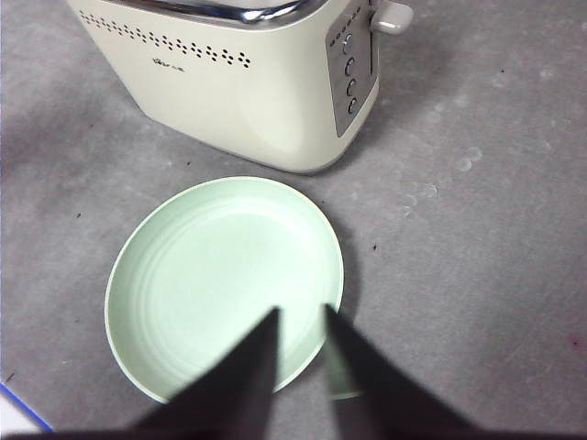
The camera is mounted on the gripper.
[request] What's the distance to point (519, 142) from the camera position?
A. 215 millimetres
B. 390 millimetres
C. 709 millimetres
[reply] B
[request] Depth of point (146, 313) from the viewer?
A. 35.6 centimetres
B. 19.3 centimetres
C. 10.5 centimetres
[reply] A
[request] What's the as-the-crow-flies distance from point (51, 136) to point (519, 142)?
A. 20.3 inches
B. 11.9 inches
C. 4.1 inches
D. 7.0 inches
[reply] A
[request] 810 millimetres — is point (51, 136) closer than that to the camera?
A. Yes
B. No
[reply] A
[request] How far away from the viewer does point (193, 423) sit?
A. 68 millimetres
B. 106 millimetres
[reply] A
